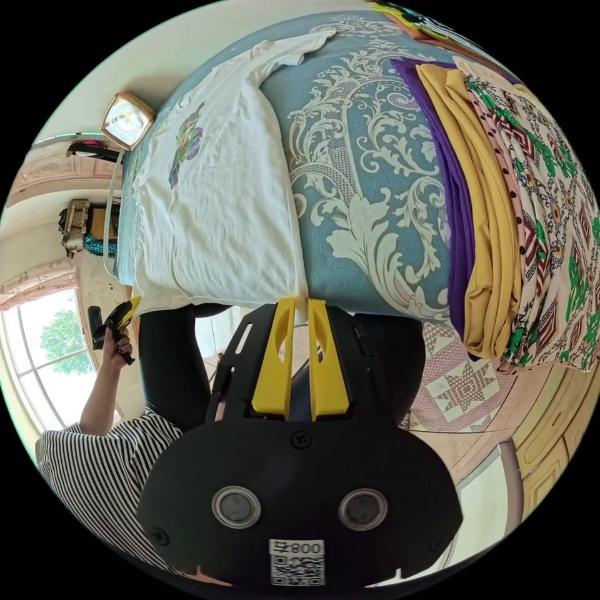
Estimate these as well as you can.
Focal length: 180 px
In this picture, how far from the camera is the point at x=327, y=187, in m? About 0.216m from the camera.
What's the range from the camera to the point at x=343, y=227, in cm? Estimated at 21.5cm.
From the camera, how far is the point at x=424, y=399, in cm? I'd estimate 91.0cm.
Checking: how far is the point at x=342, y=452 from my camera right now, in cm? That's 4.2cm.
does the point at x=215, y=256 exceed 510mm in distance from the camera no
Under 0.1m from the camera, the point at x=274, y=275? no
